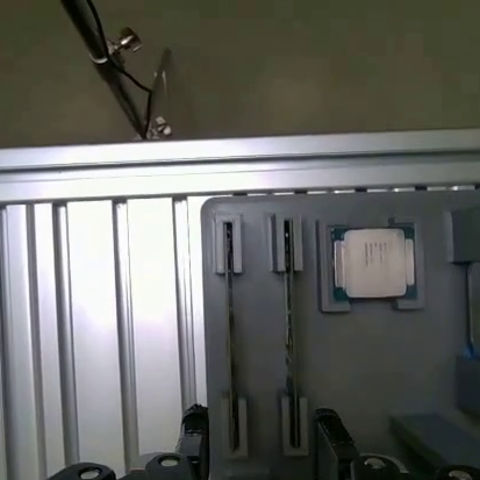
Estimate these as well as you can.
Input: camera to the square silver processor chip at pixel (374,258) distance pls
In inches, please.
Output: Looks like 10.9 inches.
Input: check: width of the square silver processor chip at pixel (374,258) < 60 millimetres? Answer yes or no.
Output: yes
